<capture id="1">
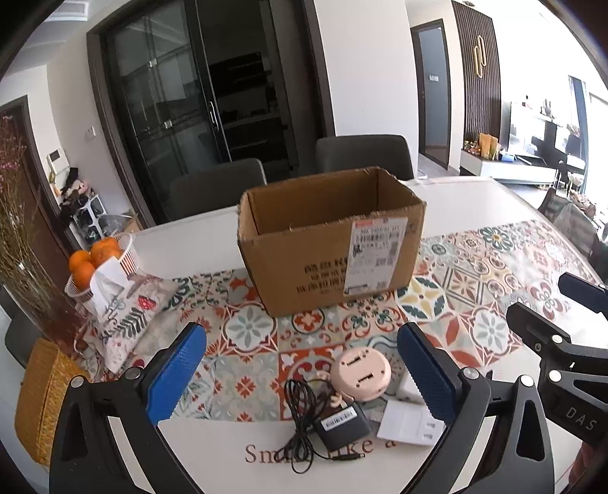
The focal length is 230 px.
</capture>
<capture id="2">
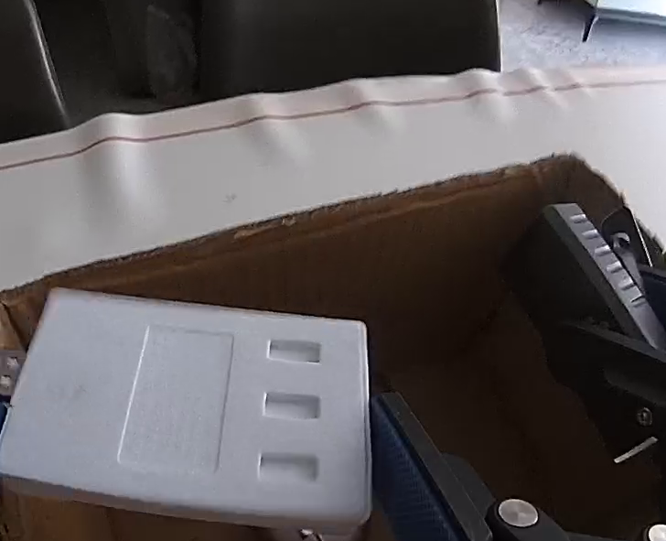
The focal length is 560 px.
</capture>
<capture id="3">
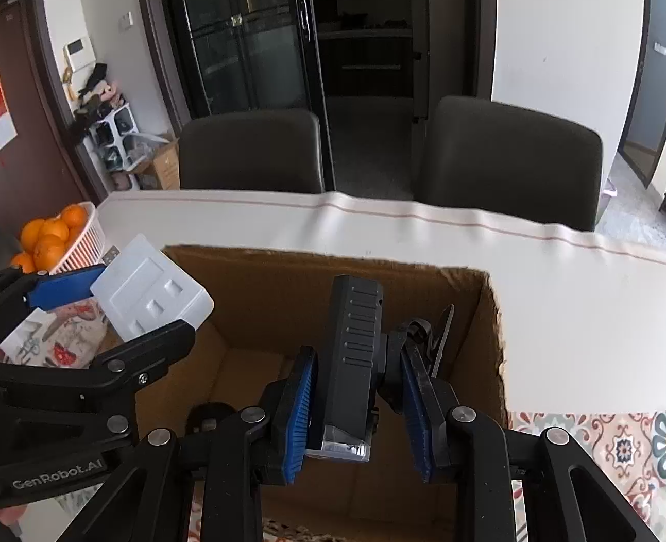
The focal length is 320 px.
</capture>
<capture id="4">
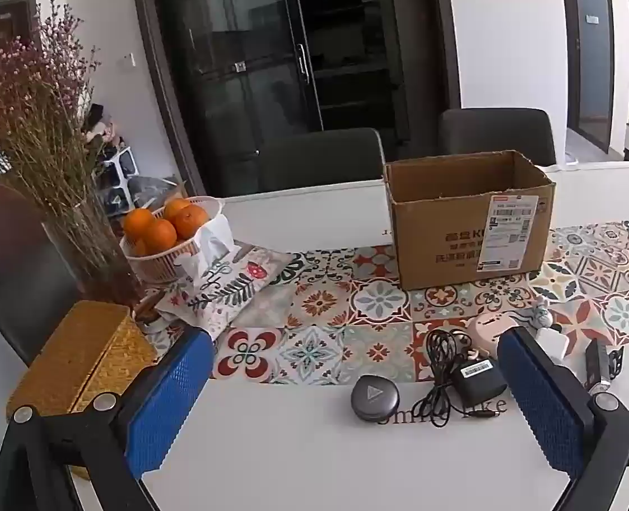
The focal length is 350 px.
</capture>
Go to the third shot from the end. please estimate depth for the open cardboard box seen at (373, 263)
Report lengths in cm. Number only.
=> 21.3
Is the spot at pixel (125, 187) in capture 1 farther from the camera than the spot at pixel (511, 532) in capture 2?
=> yep
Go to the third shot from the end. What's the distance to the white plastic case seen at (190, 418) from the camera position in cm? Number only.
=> 10.6
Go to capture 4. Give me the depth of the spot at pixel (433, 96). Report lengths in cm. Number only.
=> 161.7
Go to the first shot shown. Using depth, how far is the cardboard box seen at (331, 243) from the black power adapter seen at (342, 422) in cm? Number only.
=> 20.2
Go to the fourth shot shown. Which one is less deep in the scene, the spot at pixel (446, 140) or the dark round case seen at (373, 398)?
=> dark round case seen at (373, 398)
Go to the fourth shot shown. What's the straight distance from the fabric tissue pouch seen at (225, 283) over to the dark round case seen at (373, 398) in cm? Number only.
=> 29.4
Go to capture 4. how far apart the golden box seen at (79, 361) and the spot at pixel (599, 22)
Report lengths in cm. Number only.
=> 464.1
